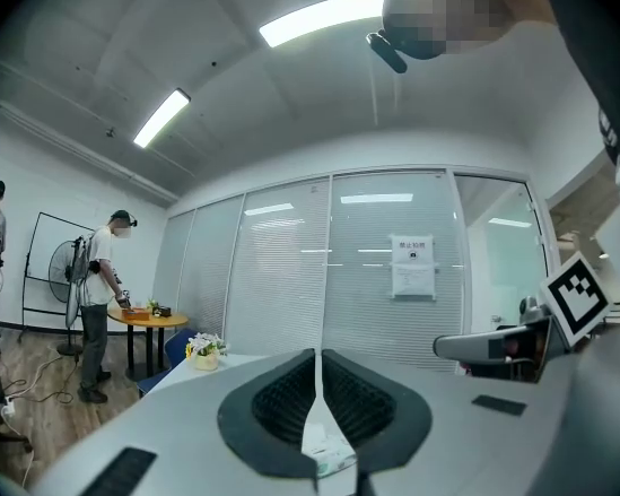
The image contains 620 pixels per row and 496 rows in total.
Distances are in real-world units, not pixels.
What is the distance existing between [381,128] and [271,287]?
214.5 centimetres

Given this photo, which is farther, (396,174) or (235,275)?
(235,275)

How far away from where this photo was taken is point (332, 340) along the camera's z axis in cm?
125.5

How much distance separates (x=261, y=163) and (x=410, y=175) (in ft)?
6.186

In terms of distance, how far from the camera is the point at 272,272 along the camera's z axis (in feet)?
5.444

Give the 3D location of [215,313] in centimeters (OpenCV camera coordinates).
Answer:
(-116.5, 78.0, 184.3)

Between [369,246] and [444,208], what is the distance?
741mm

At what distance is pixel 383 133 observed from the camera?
1656 millimetres

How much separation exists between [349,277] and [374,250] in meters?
0.303

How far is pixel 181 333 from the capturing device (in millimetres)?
1240

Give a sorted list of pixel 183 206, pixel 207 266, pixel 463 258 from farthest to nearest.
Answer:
pixel 183 206
pixel 207 266
pixel 463 258

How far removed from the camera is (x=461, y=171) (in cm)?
121.2

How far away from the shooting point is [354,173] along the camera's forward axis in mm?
1613

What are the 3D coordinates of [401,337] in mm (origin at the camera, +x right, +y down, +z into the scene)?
(683, 660, 1071)

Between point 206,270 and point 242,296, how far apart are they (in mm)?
792

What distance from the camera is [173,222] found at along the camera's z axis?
2963mm

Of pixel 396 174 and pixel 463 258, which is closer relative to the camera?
pixel 463 258

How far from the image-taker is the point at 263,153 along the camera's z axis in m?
2.309

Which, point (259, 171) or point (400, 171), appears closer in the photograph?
point (400, 171)

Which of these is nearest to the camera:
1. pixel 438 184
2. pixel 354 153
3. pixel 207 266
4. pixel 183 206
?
pixel 438 184

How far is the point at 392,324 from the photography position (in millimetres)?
1124

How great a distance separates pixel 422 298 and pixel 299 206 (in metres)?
1.415

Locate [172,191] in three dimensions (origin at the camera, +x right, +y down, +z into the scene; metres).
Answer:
(-3.261, -1.396, 3.387)
